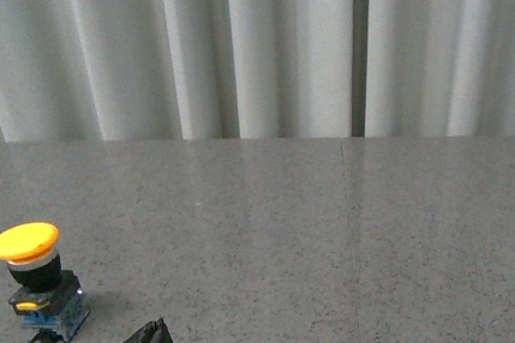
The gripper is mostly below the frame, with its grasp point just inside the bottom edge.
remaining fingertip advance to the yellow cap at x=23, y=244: 6.6 inches
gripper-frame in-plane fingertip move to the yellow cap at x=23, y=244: 7.2 inches left, 3.4 inches down
